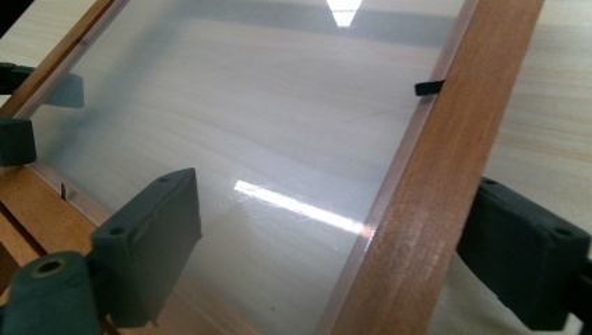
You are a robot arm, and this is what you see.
<question>I want to know how far the pane at (265, 126) is from the camera. I need it in cm. Roughly is fine.</question>
<answer>17</answer>
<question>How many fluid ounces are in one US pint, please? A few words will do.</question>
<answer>16 US fluid ounces</answer>
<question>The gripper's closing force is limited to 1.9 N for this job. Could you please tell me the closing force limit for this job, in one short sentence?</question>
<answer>The closing force limit is 1.9 N.</answer>
<question>The spot at pixel (222, 25) closer than the spot at pixel (307, 170)? Yes or no?</question>
<answer>No.</answer>
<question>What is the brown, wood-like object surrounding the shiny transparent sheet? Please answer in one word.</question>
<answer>Frame</answer>
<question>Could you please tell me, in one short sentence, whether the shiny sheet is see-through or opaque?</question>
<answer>The shiny sheet is see-through.</answer>
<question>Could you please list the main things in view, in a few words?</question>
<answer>Wooden frame, clear pane, dark gripper fingers, pale surface</answer>
<question>How far is the spot at pixel (478, 74) from where the picture was taken? I need it in cm. Roughly is fine.</question>
<answer>8</answer>
